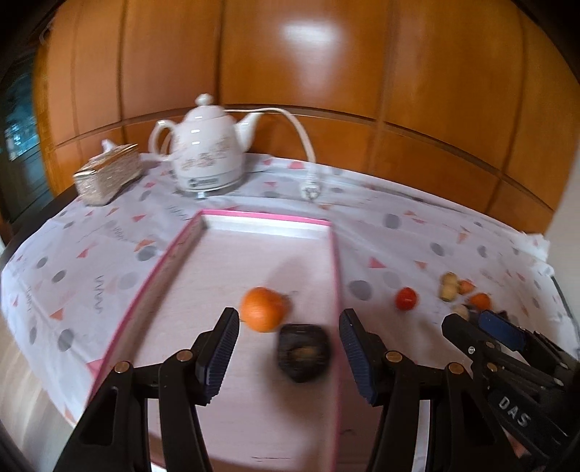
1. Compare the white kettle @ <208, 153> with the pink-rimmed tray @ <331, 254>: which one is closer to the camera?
The pink-rimmed tray is nearer the lens.
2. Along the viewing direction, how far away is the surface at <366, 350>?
Maybe 3.1 inches.
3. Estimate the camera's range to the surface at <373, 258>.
Close to 11.5 inches.
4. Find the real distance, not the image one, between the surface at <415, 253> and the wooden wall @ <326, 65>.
Somewhere around 16.2 inches.
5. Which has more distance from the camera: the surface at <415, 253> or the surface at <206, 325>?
The surface at <415, 253>, I'd say.
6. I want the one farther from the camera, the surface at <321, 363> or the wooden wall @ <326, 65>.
The wooden wall @ <326, 65>, by depth.
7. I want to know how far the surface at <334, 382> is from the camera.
It's roughly 5.9 inches from the lens.
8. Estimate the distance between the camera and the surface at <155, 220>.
Somewhere near 12.9 inches.
